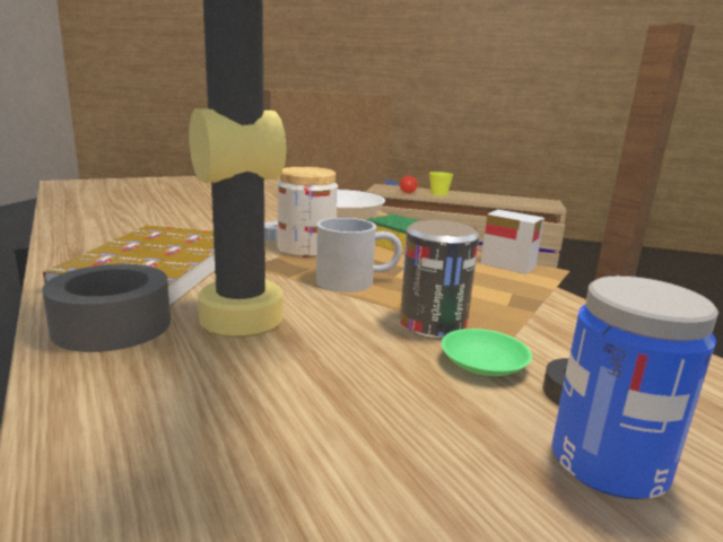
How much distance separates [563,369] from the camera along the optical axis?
455mm

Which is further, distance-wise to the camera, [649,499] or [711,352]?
[649,499]

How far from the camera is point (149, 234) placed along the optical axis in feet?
2.474

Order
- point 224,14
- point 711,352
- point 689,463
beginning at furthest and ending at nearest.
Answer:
point 224,14 → point 689,463 → point 711,352

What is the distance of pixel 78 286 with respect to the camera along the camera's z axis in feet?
1.737

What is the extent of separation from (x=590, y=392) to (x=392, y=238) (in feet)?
1.227

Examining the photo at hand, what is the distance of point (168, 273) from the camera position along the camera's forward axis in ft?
1.989

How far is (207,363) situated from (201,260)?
0.219 m

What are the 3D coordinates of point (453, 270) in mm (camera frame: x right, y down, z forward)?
(90, -1, 511)

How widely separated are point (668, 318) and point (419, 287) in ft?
0.845

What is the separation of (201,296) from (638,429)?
399 millimetres

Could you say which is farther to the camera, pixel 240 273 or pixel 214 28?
pixel 240 273

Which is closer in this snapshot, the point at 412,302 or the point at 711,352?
the point at 711,352

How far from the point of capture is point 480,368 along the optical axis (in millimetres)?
453

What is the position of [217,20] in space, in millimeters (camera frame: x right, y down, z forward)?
(-122, -212, 441)

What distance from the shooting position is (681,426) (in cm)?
31.6

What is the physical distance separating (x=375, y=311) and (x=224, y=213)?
207 millimetres

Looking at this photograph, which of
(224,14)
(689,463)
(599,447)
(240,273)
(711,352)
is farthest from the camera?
(240,273)

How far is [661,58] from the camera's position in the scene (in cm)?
157.1

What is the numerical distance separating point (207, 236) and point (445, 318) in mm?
398

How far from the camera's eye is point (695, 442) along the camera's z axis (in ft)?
1.305

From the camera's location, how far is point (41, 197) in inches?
41.61

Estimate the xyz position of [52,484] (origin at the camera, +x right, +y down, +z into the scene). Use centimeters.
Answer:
(-19.1, 13.3, 32.3)
